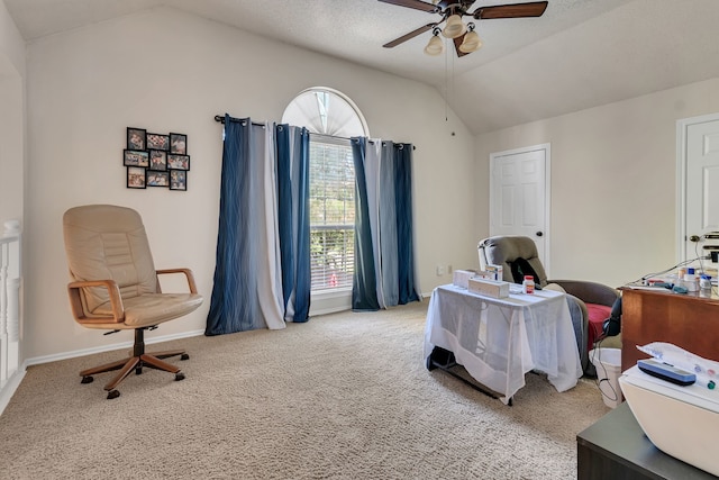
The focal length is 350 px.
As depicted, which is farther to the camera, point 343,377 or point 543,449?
point 343,377

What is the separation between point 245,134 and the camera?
3299mm

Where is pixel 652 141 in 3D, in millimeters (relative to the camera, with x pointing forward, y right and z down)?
(3555, 3008, -1016)

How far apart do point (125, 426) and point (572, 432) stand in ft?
7.36

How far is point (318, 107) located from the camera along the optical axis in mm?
3979

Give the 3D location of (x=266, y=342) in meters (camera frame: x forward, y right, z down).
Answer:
(3.00, -0.80, 0.89)

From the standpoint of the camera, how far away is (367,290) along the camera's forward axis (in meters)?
4.04

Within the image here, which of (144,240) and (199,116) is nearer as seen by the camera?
(144,240)

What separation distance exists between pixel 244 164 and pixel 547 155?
12.1 feet

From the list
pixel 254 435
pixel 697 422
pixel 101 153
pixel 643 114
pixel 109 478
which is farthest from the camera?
pixel 643 114

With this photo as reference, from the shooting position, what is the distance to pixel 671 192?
3.43 m

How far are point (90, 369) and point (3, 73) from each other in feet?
6.68

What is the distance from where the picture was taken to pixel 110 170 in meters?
2.80

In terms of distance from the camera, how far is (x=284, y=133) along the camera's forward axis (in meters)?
3.50

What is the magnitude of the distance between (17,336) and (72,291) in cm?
51

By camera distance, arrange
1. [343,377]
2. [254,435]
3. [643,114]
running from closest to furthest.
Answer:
[254,435] < [343,377] < [643,114]

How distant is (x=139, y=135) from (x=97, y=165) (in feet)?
1.32

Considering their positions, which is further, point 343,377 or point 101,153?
point 101,153

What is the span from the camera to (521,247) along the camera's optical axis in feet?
9.68

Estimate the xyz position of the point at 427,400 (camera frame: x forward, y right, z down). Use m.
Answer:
(2.02, 0.40, 0.94)

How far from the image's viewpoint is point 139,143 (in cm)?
289

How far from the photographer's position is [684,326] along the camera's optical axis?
60.7 inches

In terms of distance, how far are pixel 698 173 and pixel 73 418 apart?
520cm
